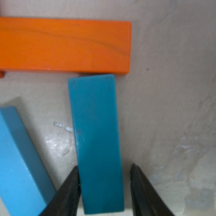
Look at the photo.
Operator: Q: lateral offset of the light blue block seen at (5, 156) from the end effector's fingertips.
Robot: Left 69 mm.
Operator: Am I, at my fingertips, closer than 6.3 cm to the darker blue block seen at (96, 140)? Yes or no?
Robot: Yes.
